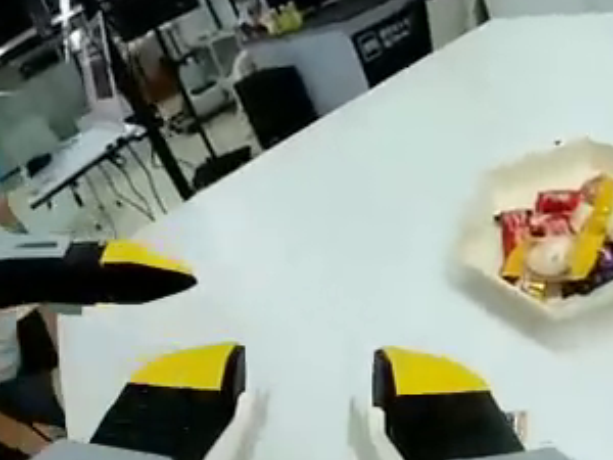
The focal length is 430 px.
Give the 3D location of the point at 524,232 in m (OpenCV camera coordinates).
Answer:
(0.179, 0.007, 0.325)

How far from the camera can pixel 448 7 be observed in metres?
2.251

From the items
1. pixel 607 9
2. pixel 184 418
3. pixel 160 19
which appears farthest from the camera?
pixel 160 19

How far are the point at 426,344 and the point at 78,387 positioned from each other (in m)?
0.354

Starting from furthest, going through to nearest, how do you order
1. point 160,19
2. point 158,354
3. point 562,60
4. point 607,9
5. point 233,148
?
point 233,148
point 160,19
point 607,9
point 562,60
point 158,354

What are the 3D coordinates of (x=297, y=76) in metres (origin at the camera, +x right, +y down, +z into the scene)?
(-0.058, -0.972, 2.628)

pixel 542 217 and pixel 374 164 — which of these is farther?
pixel 374 164

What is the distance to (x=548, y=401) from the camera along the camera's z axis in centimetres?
22.5

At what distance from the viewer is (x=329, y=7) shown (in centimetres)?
279.3

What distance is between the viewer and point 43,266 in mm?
195

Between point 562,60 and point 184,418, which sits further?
point 562,60

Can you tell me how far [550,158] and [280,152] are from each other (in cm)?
48.3

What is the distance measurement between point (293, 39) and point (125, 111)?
6.136ft

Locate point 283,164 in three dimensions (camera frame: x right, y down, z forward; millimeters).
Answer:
(-38, -107, 704)

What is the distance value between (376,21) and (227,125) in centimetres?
219.3

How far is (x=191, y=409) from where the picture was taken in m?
0.077

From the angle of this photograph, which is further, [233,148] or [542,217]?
[233,148]

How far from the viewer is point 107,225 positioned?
3097mm

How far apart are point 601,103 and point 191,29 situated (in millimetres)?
5141

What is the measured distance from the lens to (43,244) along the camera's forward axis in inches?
8.03

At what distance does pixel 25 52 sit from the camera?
4.026 metres

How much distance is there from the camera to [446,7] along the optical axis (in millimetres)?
2247

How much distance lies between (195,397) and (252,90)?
2.915 metres
